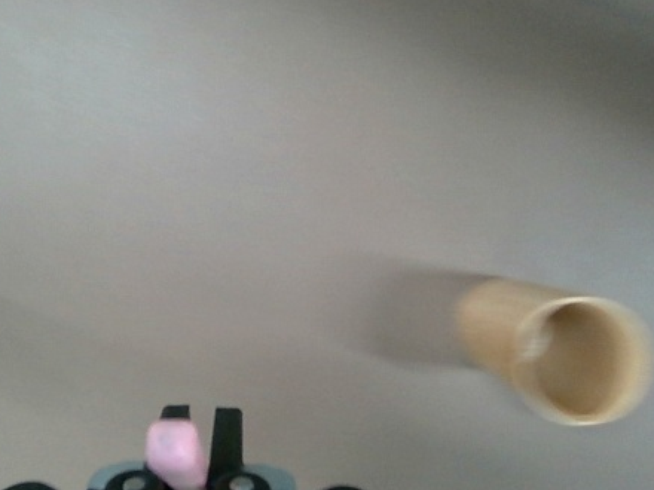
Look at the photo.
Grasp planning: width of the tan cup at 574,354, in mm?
Best guess: 79 millimetres.
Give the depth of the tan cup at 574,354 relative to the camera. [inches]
Estimated at 16.9 inches.
